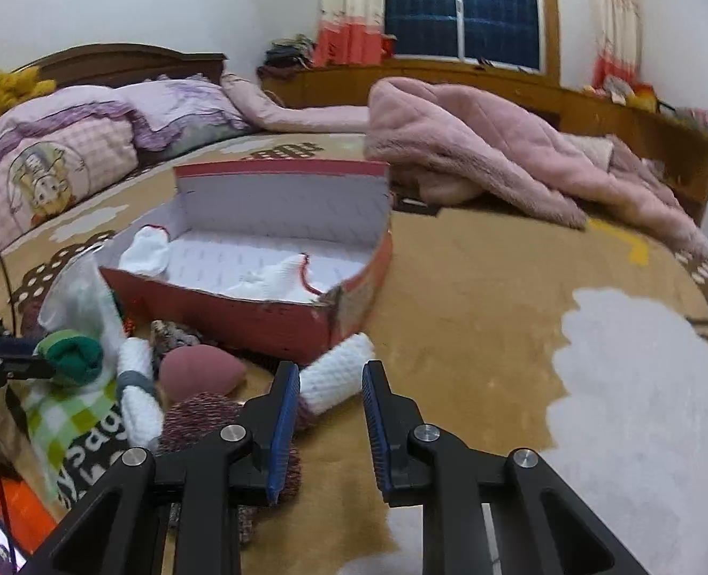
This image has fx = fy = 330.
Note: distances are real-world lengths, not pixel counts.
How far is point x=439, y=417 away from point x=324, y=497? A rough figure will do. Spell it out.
Seventy-six millimetres.
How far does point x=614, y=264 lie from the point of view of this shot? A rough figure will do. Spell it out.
Three hundred three millimetres.
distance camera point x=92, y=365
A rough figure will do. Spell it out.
One hundred eighty-four millimetres.
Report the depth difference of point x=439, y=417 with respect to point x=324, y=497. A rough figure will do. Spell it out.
Thirty-four millimetres.
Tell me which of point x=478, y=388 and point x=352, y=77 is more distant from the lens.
Point x=352, y=77.
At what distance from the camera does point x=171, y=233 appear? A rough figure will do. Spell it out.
Three hundred seventy-three millimetres.
